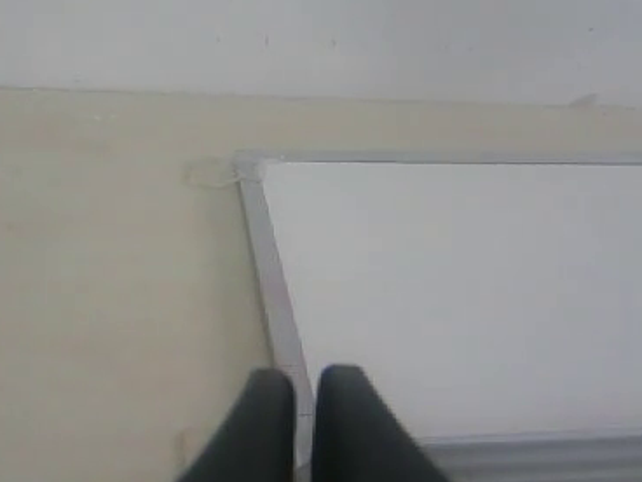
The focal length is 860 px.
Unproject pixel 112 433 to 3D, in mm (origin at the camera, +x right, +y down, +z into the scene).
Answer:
(-90, 83, 370)

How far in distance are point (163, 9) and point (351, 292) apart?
11.79 inches

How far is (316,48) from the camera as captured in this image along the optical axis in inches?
26.72

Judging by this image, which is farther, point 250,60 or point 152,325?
point 250,60

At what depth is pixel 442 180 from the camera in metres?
0.595

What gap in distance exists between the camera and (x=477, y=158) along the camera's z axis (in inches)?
24.79

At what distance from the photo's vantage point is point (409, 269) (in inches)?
19.45

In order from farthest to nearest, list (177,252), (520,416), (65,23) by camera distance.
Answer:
(65,23) → (177,252) → (520,416)

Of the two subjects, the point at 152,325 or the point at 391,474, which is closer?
the point at 391,474

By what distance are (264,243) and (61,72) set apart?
0.879 feet

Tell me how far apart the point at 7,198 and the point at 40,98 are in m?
0.154

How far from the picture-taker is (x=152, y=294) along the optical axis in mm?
456

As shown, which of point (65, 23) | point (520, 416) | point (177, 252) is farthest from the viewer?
point (65, 23)

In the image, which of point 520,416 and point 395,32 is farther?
point 395,32

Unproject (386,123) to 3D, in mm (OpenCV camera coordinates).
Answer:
(52, -93, 677)

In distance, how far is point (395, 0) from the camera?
66.4 cm

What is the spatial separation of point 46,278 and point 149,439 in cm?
13.2

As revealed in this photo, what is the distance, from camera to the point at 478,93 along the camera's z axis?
2.371 feet

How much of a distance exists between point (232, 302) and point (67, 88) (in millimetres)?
302

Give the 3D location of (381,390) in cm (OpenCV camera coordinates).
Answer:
(2.8, 7.0, 40.4)

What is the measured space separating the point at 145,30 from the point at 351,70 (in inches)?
6.51

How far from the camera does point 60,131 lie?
60.7 centimetres

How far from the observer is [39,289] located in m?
0.451
